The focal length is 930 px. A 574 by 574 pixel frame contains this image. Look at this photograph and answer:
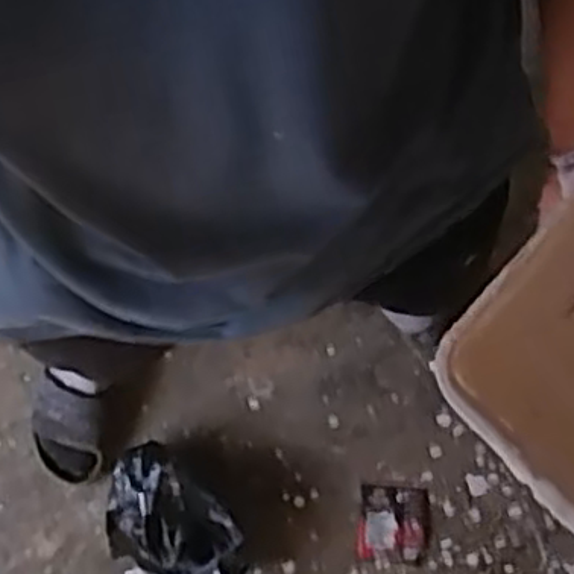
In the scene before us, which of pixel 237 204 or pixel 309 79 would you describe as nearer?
pixel 309 79

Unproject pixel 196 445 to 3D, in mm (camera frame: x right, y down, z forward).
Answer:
(-121, 208, 1254)

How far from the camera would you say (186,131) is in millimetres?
368

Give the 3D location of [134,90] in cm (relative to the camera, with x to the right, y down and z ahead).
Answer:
(-5.8, -7.5, 34.6)

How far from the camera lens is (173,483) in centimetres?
115.3

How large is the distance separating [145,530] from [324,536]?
23.1 cm

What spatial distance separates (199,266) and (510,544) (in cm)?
90.8

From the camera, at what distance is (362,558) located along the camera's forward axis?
3.985ft

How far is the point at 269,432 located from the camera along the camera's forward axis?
1.262 m

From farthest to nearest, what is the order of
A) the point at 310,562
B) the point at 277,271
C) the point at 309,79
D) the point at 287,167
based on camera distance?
1. the point at 310,562
2. the point at 277,271
3. the point at 287,167
4. the point at 309,79

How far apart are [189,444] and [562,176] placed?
0.926m

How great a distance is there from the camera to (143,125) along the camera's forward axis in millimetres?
366

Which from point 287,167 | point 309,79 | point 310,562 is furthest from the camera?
point 310,562

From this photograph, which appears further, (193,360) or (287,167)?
(193,360)

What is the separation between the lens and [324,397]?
1271 mm

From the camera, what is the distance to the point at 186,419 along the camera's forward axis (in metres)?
1.263

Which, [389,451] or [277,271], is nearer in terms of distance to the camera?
[277,271]

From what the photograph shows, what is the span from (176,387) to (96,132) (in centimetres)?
92.7

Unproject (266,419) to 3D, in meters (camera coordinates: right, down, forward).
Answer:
(-0.028, 0.175, 1.265)

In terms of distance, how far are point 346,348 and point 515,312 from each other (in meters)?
0.889

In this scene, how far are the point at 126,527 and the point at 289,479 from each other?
8.62 inches

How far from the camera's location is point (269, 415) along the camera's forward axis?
126.7cm

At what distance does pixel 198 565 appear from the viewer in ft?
3.838
